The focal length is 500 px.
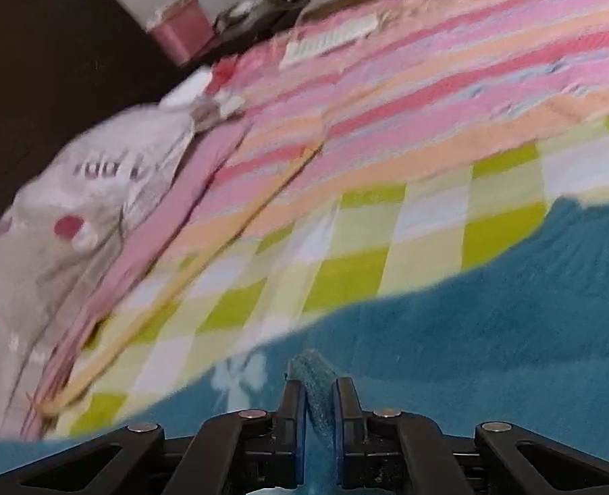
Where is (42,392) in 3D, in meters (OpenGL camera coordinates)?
(-0.254, -0.136, -0.424)

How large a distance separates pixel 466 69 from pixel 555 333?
1.291 feet

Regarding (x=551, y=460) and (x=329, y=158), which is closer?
(x=551, y=460)

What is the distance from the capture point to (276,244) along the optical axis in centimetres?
45.1

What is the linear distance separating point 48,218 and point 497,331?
0.54 meters

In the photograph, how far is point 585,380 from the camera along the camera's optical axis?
17.8 cm

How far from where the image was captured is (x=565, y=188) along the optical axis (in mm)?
284

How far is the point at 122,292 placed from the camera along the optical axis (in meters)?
0.55

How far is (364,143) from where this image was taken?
0.52m

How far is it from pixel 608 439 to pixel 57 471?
0.596ft

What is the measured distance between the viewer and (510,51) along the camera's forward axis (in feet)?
1.60

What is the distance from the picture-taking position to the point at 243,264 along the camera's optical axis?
469mm

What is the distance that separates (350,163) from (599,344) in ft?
1.15

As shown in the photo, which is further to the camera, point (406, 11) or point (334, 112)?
point (406, 11)

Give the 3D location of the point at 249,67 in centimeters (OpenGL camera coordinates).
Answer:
(-12.2, 39.4, -105.3)

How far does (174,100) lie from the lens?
1080mm

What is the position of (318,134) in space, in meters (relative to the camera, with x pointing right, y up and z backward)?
(0.017, 0.140, -0.617)

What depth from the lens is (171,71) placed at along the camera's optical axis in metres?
1.28

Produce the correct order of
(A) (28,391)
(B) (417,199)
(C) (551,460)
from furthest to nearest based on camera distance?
(A) (28,391) > (B) (417,199) > (C) (551,460)

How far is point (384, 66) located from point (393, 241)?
0.39 m

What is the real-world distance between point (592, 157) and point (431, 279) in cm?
13.9

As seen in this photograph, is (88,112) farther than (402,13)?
Yes

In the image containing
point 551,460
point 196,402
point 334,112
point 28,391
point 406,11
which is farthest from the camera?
point 406,11
